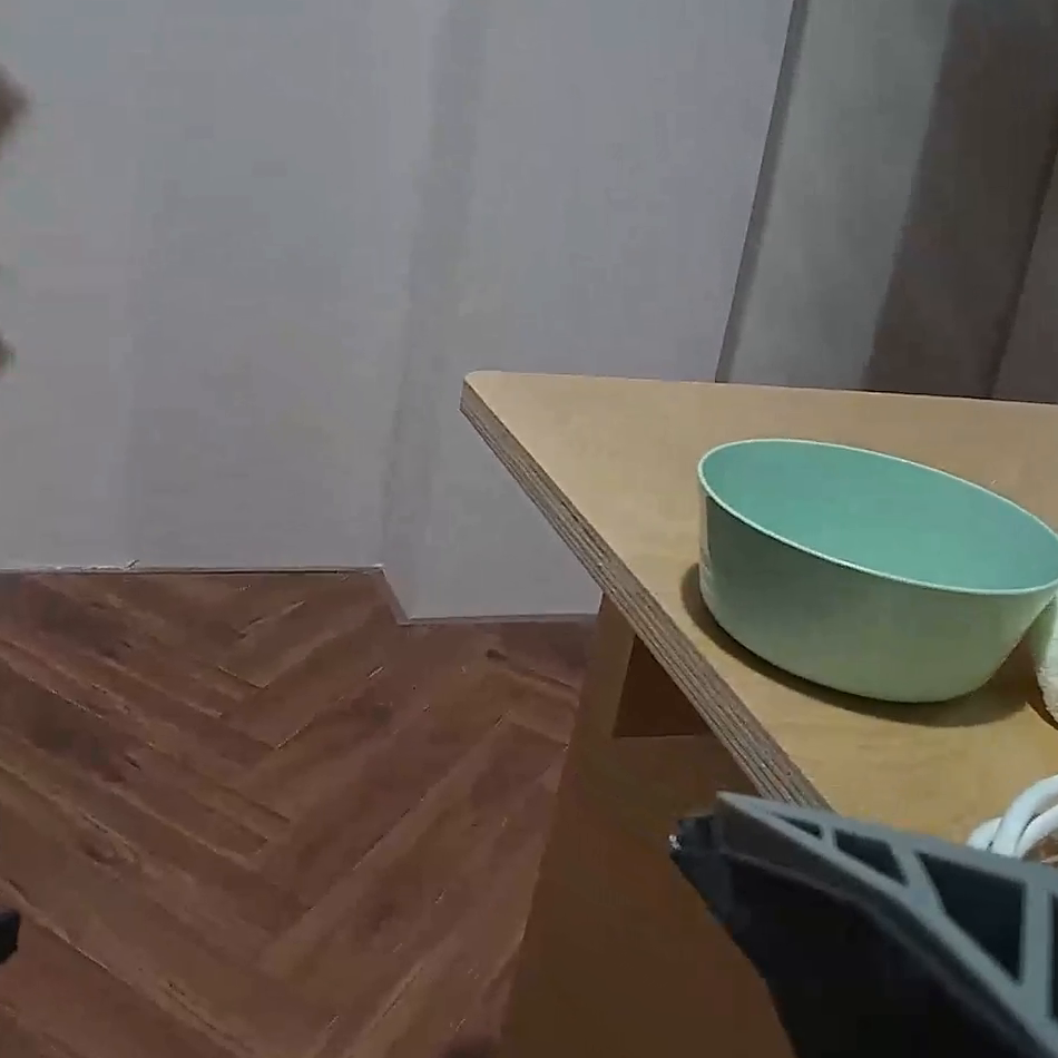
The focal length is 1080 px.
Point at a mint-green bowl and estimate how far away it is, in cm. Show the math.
Location: (864, 572)
Edges: (701, 520), (1029, 625)
Size in pixels = sqrt((1029 - 701)^2 + (625 - 520)^2) = 344 px
True size: about 10.2 cm
Distance from the camera = focal length * true size / size in pixels = 1080 * 10.2 / 344 = 32.0 cm
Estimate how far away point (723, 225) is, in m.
1.725
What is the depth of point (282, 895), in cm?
122.6
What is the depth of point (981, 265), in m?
2.087
